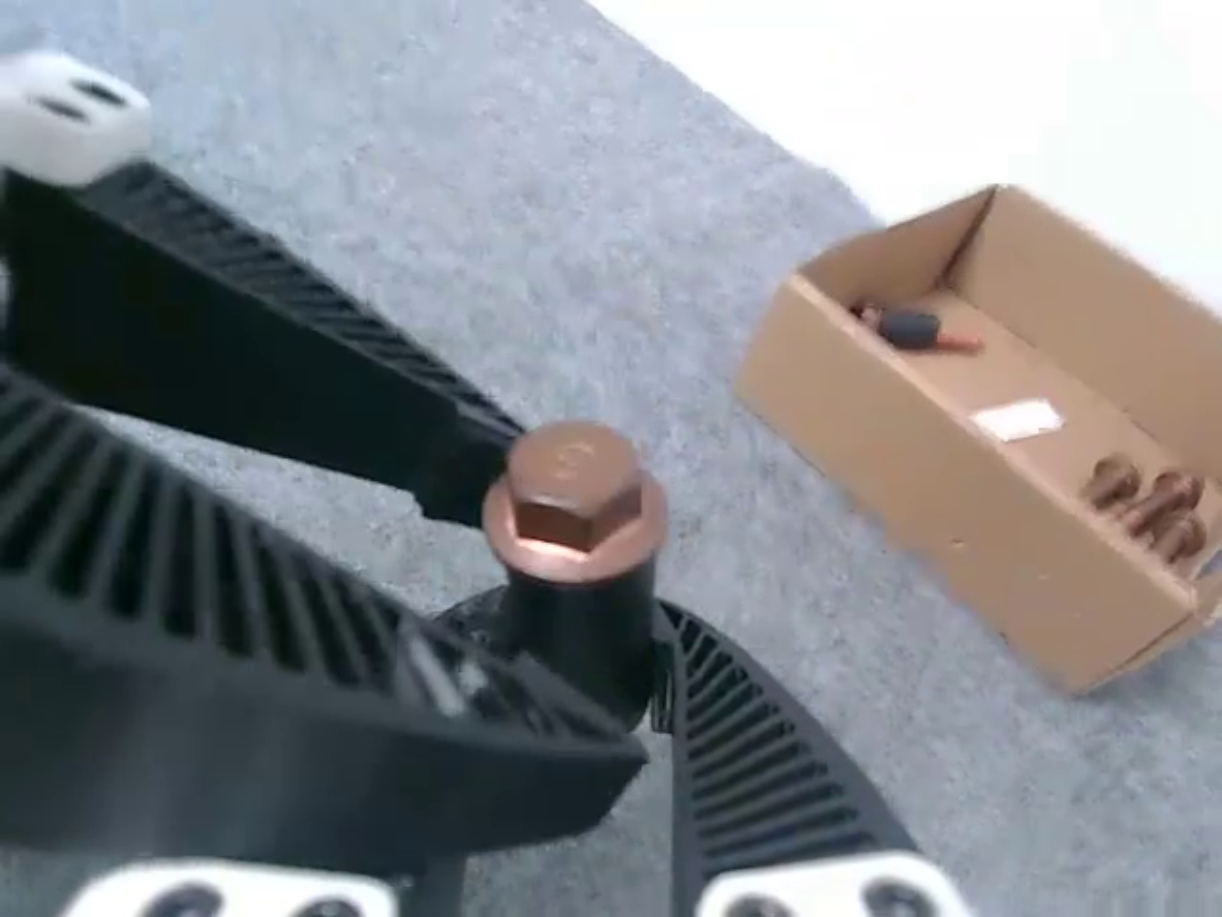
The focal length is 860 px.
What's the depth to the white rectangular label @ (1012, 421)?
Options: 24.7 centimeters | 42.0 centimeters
42.0 centimeters
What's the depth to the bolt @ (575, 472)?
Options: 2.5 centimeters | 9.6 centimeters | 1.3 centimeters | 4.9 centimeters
9.6 centimeters
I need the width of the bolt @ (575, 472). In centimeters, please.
1.5 centimeters
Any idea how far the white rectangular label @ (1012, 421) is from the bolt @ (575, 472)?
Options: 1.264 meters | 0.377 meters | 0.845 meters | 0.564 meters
0.377 meters
